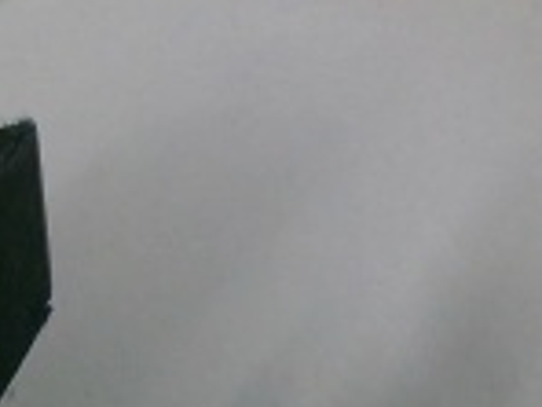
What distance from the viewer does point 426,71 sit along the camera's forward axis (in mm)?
189

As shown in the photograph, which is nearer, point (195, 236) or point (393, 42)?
point (195, 236)

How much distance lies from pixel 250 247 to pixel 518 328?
0.05 metres

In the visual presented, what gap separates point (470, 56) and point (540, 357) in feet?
0.25

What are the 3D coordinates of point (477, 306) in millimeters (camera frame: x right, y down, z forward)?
(40, 20, 157)

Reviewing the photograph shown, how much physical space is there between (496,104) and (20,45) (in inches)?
4.44

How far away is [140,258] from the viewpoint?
0.16m

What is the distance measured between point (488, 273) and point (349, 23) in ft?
0.24

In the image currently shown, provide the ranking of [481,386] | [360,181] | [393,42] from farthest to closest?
[393,42], [360,181], [481,386]

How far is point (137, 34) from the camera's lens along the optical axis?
190mm

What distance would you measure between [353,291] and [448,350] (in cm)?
2.1

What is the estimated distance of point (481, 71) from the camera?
0.19m

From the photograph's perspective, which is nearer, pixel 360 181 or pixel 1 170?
pixel 1 170

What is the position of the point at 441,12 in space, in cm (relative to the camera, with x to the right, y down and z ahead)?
(4.4, -4.9, 20.0)

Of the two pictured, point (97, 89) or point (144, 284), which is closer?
point (144, 284)

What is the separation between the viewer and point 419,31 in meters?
0.20

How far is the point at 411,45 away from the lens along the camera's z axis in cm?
19.3

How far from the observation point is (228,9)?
196 mm

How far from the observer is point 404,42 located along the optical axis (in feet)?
0.64

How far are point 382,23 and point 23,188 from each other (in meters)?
0.13

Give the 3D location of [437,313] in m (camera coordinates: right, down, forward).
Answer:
(0.032, 0.021, 0.155)

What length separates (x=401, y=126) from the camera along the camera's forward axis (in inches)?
7.06

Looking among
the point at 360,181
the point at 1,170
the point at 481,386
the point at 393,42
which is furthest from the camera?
the point at 393,42
